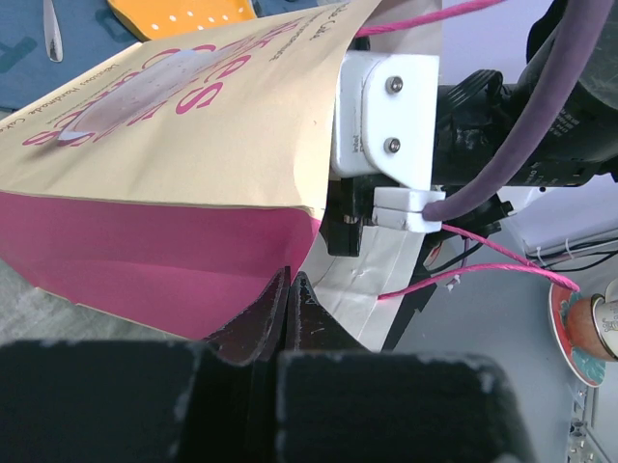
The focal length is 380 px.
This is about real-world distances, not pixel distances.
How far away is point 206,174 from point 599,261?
857 mm

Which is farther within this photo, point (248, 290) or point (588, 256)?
point (588, 256)

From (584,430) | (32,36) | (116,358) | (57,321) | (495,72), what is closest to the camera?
(116,358)

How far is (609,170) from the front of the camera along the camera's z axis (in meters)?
0.215

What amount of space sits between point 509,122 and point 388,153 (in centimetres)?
9.9

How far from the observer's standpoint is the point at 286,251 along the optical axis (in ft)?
0.470

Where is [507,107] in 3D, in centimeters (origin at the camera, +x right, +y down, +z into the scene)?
(10.3, -6.5, 19.3)

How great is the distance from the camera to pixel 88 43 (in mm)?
383

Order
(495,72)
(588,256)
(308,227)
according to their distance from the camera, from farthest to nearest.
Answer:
(588,256)
(495,72)
(308,227)

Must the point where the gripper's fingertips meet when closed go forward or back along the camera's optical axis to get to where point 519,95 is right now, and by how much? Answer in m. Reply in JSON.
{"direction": "forward", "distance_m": 0.029}

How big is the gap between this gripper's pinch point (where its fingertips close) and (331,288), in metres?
0.120

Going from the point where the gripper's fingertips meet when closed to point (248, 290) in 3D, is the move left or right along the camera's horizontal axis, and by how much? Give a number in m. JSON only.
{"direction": "left", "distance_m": 0.021}

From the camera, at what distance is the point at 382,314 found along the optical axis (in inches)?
9.69

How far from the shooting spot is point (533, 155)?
0.626ft

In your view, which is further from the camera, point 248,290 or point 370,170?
point 248,290

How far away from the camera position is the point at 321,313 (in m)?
0.099

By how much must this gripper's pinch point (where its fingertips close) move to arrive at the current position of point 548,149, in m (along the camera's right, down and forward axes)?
(0.121, -0.058, 0.029)

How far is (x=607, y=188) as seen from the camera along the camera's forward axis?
674mm

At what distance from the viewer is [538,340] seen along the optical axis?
2.307 feet

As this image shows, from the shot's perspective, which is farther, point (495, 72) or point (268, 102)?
point (495, 72)

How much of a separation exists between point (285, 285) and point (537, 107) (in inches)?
3.35

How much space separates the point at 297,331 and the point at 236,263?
83 millimetres

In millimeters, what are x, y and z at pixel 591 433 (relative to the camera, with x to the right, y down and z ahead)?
(515, 363, 680)

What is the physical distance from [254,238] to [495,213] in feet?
1.348

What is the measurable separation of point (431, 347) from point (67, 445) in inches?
21.65

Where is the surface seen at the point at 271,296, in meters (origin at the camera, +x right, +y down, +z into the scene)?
(-0.011, 0.019, 0.113)

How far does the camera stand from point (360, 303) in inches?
9.98
